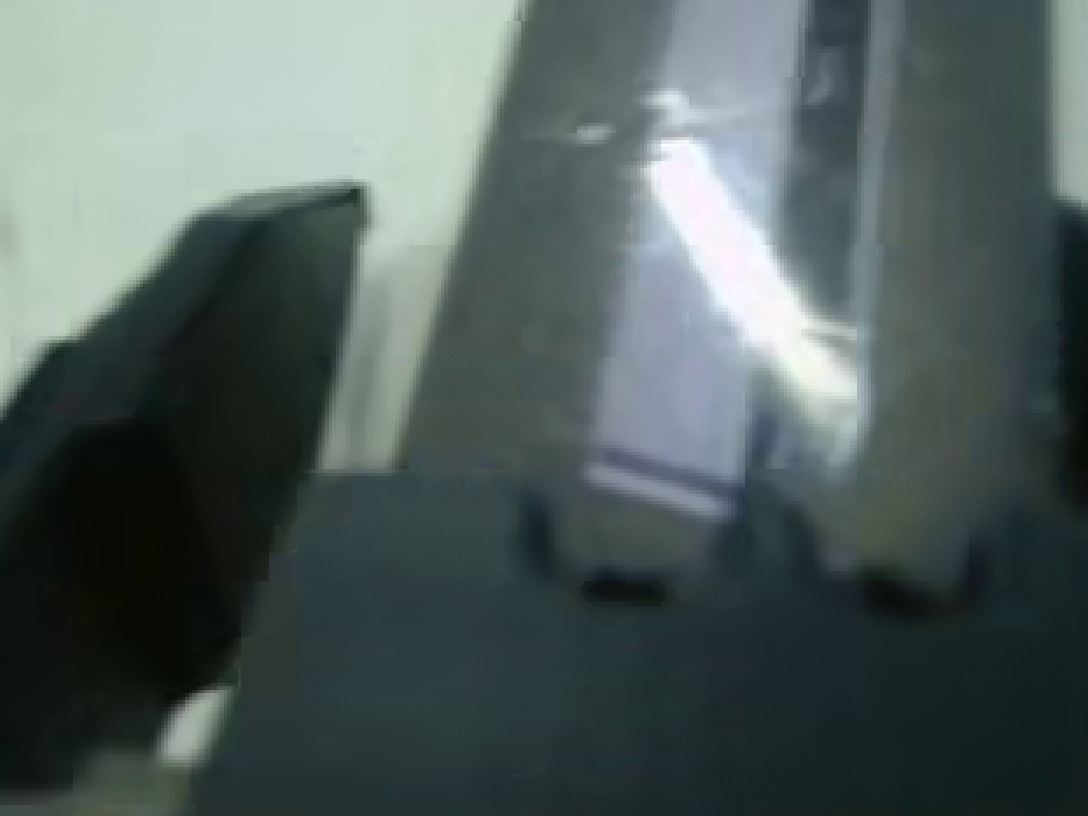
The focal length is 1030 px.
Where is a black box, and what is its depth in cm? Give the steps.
Position in the image: (757, 264)
Endpoints: (493, 137), (1049, 153)
Apparent span = sqrt((1049 - 493)**2 + (153 - 137)**2) = 556 px
Real span ~ 5.1 cm
Depth = focal length * real span / apparent span = 1030 * 5.1 / 556 = 9.4 cm
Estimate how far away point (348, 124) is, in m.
0.13
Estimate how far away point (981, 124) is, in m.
0.09
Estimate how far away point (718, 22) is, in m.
0.10
